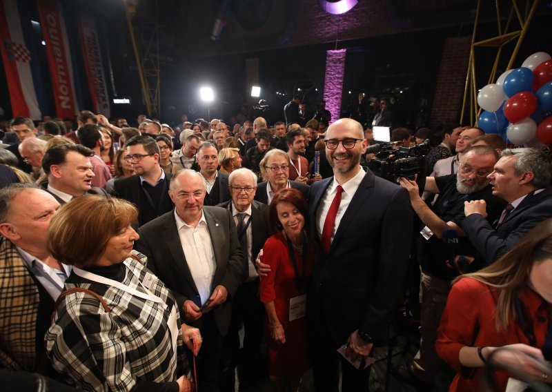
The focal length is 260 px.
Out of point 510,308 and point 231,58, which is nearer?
point 510,308

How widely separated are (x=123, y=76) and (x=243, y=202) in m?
11.6

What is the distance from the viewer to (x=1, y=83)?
7184 mm

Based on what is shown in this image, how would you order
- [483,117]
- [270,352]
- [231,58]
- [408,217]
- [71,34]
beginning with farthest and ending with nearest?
[231,58] > [71,34] > [483,117] > [270,352] > [408,217]

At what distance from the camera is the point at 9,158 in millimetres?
2510

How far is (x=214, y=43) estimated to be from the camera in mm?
11594

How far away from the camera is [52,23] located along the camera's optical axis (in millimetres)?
8008

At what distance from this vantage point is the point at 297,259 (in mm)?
1788

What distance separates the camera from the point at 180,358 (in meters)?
1.52

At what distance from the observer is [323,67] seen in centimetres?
922

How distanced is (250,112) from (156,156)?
777 centimetres

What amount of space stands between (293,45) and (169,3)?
621cm

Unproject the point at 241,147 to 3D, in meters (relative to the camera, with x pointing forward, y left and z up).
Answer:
(6.10, 0.81, 1.13)

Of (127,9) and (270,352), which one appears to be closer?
(270,352)

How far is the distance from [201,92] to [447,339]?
11170mm

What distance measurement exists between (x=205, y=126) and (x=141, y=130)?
95.1 inches

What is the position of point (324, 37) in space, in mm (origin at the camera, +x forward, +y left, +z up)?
(8844, -1645, 5355)

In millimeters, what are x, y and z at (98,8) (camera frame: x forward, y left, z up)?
(9438, 6412, 6760)

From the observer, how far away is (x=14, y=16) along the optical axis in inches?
276

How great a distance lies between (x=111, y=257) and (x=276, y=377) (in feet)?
4.74

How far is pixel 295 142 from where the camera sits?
379cm

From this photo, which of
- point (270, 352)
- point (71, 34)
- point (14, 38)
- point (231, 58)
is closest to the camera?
point (270, 352)
